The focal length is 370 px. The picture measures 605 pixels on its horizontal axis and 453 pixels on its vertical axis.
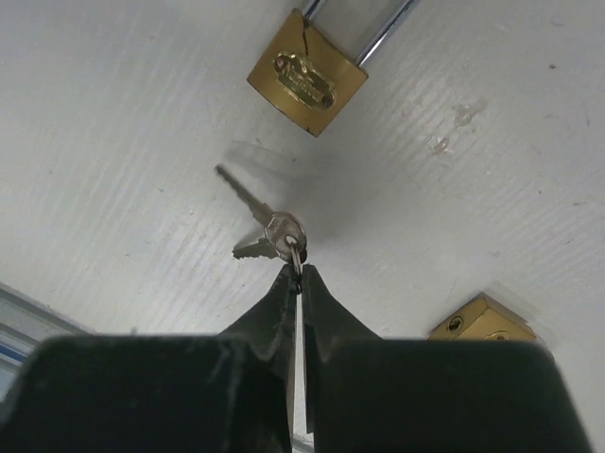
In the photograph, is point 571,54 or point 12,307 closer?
point 571,54

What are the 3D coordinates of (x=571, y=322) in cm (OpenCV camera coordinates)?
(12.4, 4.3, 16.8)

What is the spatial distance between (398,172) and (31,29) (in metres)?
0.137

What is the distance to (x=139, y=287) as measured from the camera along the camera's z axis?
0.181 m

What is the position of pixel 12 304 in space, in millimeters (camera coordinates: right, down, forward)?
(-158, 41, 197)

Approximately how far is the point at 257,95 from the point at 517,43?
0.277ft

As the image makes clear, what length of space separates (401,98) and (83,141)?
12.1 cm

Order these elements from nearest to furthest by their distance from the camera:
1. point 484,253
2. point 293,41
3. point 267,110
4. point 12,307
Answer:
1. point 293,41
2. point 267,110
3. point 484,253
4. point 12,307

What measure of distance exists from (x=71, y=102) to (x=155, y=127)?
32mm

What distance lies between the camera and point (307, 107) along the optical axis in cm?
11.8

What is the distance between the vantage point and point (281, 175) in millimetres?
143

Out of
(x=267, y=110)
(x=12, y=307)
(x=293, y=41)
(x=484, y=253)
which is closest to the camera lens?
(x=293, y=41)

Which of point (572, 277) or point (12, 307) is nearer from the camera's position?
point (572, 277)

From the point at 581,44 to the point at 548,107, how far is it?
0.062 ft

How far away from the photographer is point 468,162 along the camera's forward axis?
0.439 ft

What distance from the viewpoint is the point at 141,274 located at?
177mm

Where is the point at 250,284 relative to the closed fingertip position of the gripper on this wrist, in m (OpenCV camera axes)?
(-0.024, 0.009, 0.024)

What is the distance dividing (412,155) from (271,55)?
0.060 meters

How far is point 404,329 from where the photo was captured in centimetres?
18.0

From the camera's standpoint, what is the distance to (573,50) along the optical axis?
11.2 centimetres

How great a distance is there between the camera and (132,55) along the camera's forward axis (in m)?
0.125

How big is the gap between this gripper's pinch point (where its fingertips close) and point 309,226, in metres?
0.020

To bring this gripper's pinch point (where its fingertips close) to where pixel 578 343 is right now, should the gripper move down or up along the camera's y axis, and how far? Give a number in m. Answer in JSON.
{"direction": "down", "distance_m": 0.037}

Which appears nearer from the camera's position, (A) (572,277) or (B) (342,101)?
(B) (342,101)

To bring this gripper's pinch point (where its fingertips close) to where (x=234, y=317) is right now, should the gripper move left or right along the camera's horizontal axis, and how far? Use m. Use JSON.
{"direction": "left", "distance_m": 0.033}

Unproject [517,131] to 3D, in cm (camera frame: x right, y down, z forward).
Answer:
(7.4, -3.4, 12.6)

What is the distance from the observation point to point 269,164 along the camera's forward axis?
14.1 centimetres
